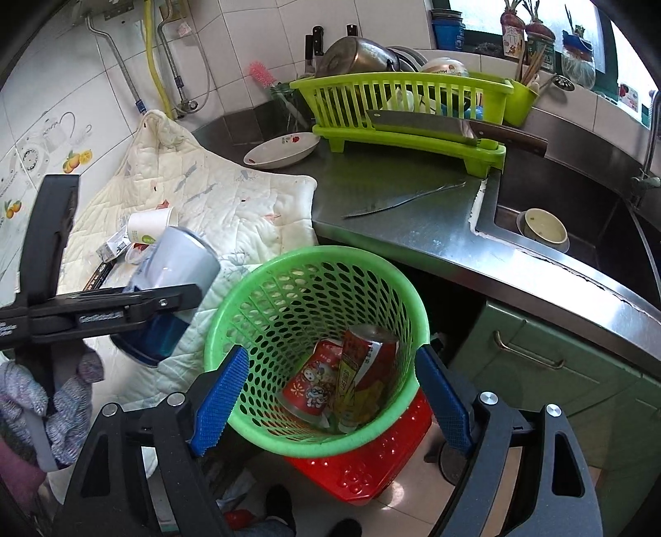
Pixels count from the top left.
Prompt: I want the depth gap: how far behind pixel (372, 356) is pixel (143, 247)? [cm] Return JSON.
Response: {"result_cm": 8.0}

Prompt: What's the distance from my viewpoint to pixel (287, 112)? [cm] Return JSON.
Response: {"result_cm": 63.6}

Prompt: Which is the more distant of pixel (433, 266) and pixel (297, 114)? Return JSON.
Response: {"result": "pixel (297, 114)"}

Prompt: Checking: how far is pixel (350, 248) from my camera right now? [cm] Return JSON.
Response: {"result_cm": 34.6}

Prompt: Measure the straight-line distance from pixel (372, 356) to pixel (143, 247). [cm] Return JSON.
Response: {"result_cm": 45.2}

Prompt: Taking 35 cm as the threshold, is pixel (483, 262) beyond it from the camera? Return JSON.
Response: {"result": false}

